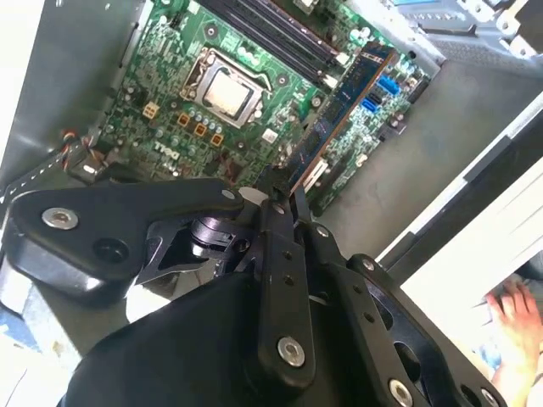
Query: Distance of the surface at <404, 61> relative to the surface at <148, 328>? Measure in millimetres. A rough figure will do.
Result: Around 324 mm
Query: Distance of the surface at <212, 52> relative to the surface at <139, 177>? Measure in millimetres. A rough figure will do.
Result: Around 130 mm
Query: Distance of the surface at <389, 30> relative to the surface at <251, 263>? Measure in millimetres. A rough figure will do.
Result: Around 295 mm
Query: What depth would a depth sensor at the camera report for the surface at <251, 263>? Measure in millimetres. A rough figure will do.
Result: Around 96 mm
